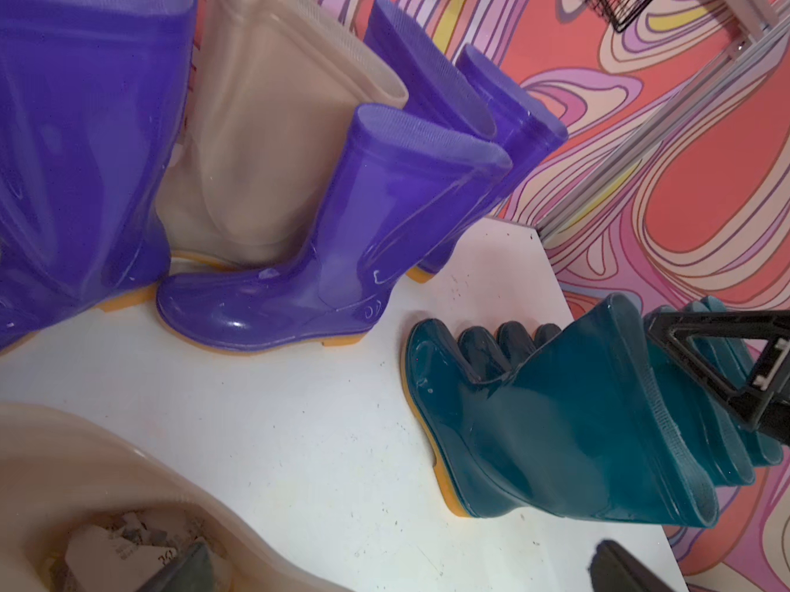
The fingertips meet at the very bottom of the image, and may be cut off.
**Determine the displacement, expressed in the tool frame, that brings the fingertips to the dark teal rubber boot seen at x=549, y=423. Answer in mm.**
138 mm to the right, 139 mm down and 232 mm forward.

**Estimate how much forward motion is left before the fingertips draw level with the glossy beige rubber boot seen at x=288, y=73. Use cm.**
Approximately 29.8 cm.

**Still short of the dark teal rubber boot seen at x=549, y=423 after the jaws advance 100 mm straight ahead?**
Yes.

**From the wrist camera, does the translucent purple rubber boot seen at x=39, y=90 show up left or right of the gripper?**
Left.

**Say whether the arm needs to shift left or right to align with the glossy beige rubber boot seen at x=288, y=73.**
Left.

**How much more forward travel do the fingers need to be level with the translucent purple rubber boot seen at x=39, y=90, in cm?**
Approximately 16.8 cm.

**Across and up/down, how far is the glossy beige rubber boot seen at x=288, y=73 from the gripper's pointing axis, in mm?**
87 mm to the left and 126 mm up.

